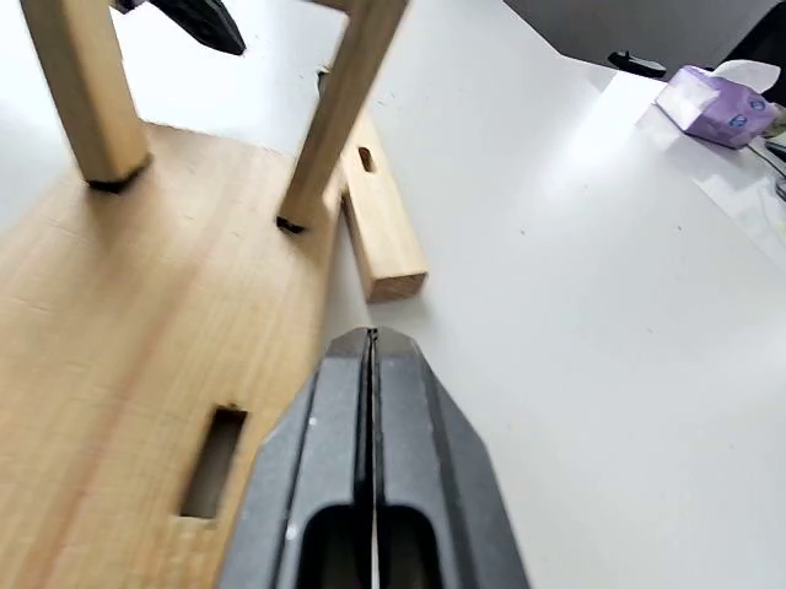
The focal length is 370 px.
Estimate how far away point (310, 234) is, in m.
0.19
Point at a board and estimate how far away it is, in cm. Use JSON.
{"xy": [160, 303], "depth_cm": 14.8}
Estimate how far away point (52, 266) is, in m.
0.15
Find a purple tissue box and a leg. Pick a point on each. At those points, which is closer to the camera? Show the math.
Purple tissue box: at (716, 109), depth ~ 49.5 cm
Leg: at (71, 31), depth ~ 12.9 cm
Compare the depths: 12.9 < 49.5
Closer: leg
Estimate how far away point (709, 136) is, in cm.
52.4
